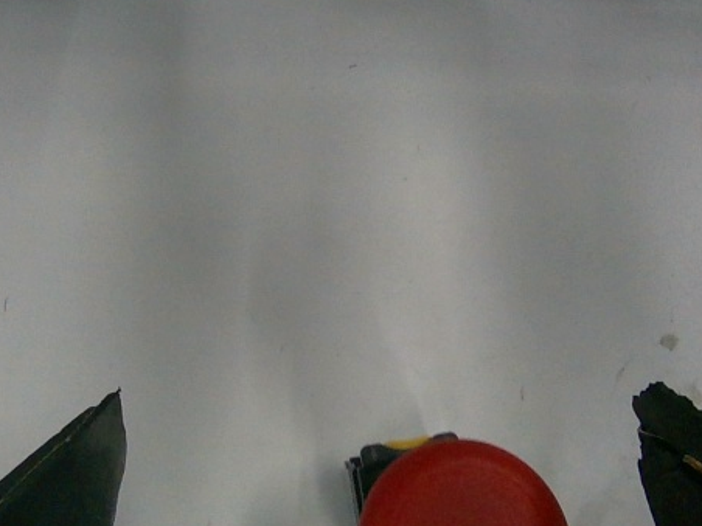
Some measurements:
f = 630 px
| nearest to cam (pixel (639,73)|pixel (221,508)) | Pixel (221,508). |
| camera proximity pixel (693,141) vs pixel (149,258) | Pixel (149,258). |
| pixel (493,208) camera distance | 211 mm. |
| est. distance pixel (149,258) to pixel (221,508) | 80 mm. |
| pixel (594,408) depth estimate | 191 mm. |
